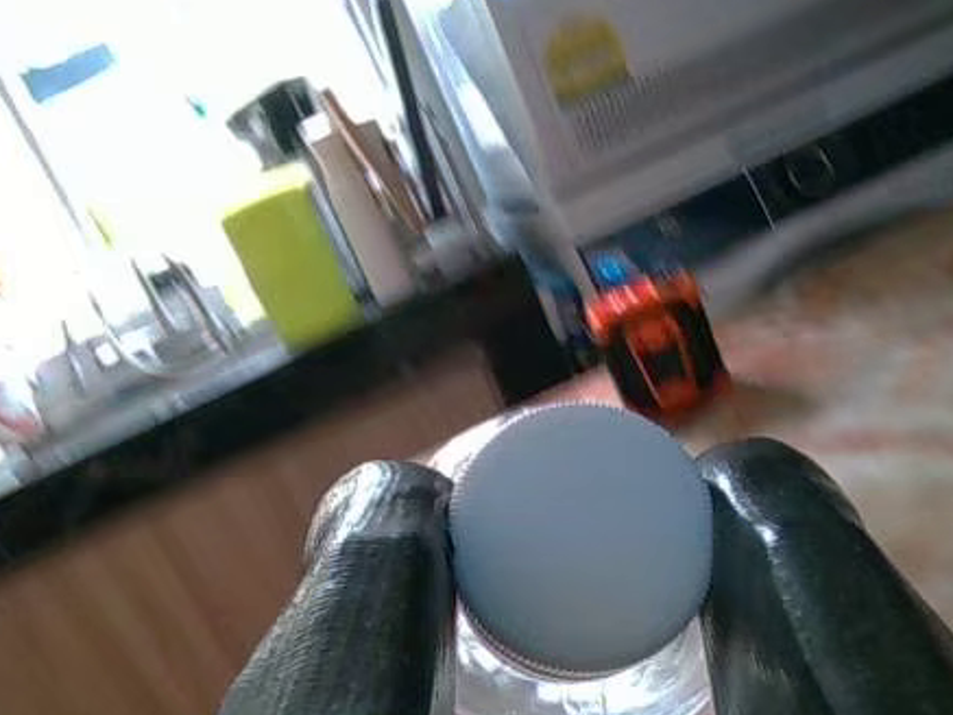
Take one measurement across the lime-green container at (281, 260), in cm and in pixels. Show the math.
Actual span ~ 11.1 cm
Opposite edges: (247, 273), (329, 244)
Apparent span = sqrt((329 - 247)**2 + (273 - 244)**2) = 87 px
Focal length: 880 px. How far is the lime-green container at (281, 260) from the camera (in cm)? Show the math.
Distance from the camera = focal length * actual span / apparent span = 880 * 11.1 / 87 = 112.3 cm
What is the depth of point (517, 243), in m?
1.094
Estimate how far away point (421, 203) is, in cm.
113.9
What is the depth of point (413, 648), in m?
0.070
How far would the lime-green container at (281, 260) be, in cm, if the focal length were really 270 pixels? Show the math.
Distance from the camera = focal length * actual span / apparent span = 270 * 11.1 / 87 = 34.4 cm
